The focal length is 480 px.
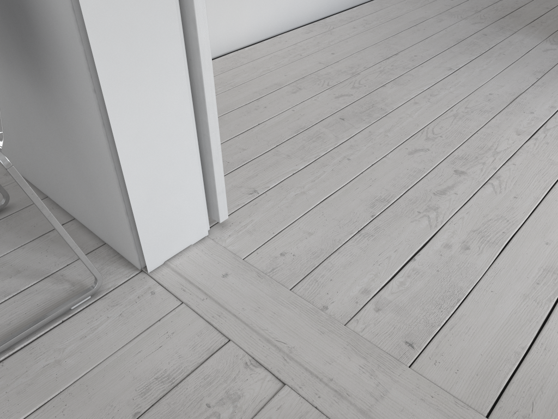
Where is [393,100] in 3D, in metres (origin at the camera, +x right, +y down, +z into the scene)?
(0.50, -0.47, 2.12)

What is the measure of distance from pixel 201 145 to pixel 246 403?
0.66 metres

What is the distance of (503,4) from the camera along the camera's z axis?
329 cm

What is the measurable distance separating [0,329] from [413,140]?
147 centimetres

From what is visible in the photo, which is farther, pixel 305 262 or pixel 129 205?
pixel 305 262

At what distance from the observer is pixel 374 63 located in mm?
2479

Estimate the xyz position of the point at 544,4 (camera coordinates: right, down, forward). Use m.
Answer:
(1.80, -1.38, 3.28)

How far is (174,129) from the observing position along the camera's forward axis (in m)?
1.16

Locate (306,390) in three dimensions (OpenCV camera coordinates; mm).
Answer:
(57, 380, 1007)

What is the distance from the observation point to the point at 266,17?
282 cm

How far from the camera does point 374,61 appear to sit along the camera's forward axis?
250 centimetres

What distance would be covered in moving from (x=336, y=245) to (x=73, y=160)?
744mm

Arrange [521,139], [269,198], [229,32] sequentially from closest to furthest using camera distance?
1. [269,198]
2. [521,139]
3. [229,32]

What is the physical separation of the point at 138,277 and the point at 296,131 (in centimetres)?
91

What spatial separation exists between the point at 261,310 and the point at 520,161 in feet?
3.65

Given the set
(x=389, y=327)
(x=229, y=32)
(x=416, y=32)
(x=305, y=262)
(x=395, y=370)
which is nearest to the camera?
(x=395, y=370)

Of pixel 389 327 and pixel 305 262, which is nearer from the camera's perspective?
pixel 389 327

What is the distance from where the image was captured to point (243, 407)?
98cm

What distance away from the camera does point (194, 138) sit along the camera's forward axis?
4.01ft

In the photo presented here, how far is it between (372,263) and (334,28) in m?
2.07

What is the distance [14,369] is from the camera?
1.06 metres

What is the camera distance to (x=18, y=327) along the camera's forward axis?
1.16m

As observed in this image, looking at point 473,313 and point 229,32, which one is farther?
point 229,32
